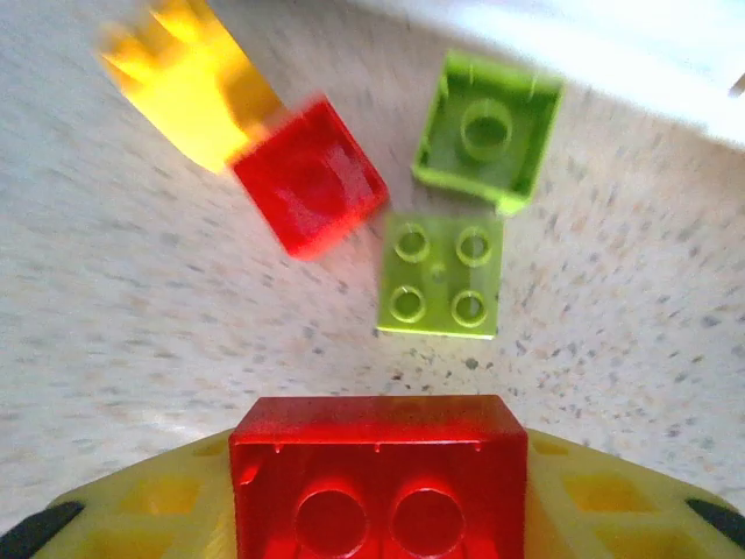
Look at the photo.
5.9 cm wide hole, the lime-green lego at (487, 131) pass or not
Yep
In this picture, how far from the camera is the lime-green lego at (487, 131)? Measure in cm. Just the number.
11.9
